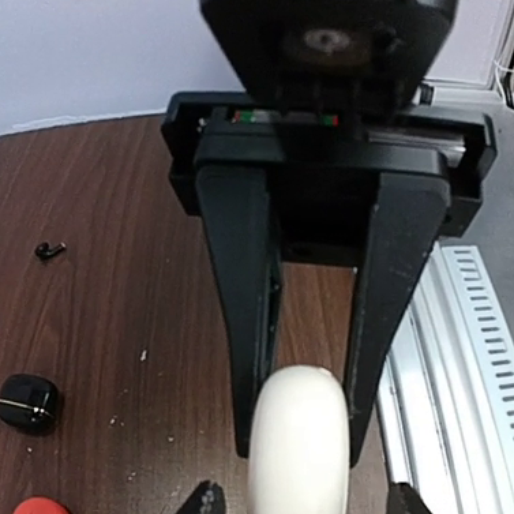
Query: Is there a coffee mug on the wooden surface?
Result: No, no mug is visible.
Query: The black earbud seen at (x=52, y=251): left or right of the hand?
Result: Left, that's it.
Query: How far past the fingertips, in the pointing direction, is the black case seen at (x=29, y=404)?
Result: The black case seen at (x=29, y=404): 165 mm.
Query: how much further forward from the jaw tips to the black earbud seen at (x=52, y=251)
Result: Approximately 324 mm.
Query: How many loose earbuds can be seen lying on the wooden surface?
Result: There is one loose earbud on the surface.
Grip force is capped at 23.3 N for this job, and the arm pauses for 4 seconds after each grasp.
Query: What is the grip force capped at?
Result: The grip force is capped at 23.3 N.
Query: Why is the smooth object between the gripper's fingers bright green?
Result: It's white, not green.
